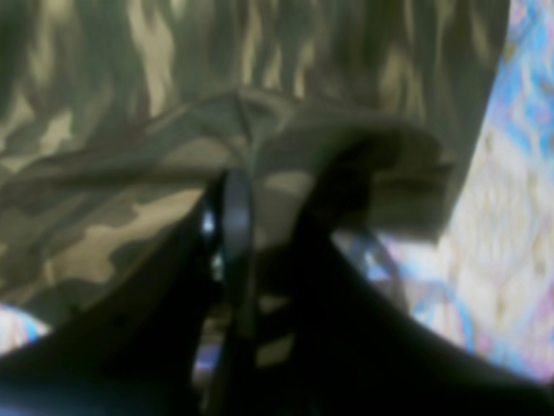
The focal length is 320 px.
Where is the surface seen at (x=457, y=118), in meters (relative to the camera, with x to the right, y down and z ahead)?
(0.106, -0.053, 0.198)

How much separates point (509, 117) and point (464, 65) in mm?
44

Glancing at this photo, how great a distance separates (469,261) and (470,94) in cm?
9.9

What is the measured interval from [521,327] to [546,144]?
0.367 ft

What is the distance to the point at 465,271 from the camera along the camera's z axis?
201 millimetres

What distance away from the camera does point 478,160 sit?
0.669ft

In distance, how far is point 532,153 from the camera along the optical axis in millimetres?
208

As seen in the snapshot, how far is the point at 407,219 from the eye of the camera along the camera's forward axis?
19.0cm

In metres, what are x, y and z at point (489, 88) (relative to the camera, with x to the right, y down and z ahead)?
(0.127, -0.072, 0.203)

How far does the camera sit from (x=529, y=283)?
0.205 meters

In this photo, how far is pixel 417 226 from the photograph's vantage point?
192mm

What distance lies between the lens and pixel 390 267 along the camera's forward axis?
0.622 ft

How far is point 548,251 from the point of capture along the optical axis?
20.6 cm

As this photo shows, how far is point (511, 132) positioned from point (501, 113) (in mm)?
13

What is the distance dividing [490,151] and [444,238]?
6.2 cm

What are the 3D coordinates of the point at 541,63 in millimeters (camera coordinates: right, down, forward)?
(164, -90, 211)

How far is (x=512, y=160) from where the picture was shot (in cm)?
20.7

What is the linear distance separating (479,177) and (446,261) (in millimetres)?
55
